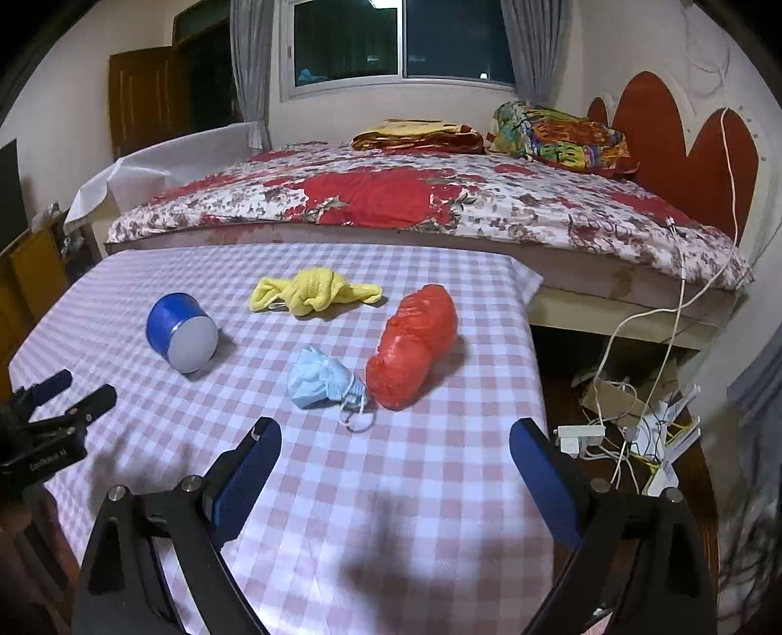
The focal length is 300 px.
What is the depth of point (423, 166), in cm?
66.3
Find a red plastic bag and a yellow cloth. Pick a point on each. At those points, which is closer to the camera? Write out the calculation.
Red plastic bag: pixel (419, 333), depth ~ 23.3 cm
Yellow cloth: pixel (318, 287), depth ~ 32.4 cm
Compare the depths: 23.3 < 32.4
Closer to the camera: red plastic bag
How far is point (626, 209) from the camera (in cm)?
49.0
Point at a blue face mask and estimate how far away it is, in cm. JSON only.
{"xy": [318, 378], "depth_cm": 23.7}
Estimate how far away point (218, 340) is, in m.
0.323
